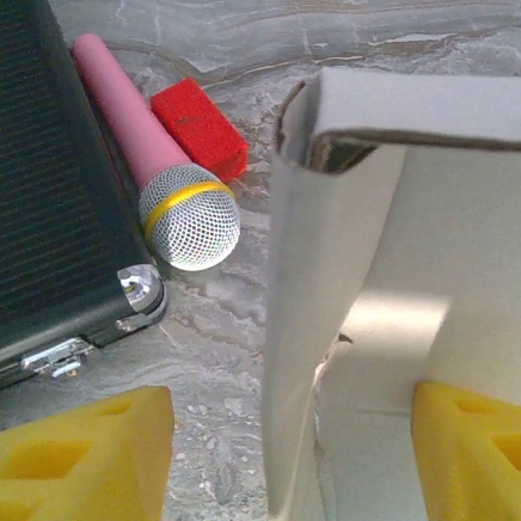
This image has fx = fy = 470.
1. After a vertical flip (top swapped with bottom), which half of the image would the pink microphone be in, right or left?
left
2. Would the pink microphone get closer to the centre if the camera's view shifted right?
no
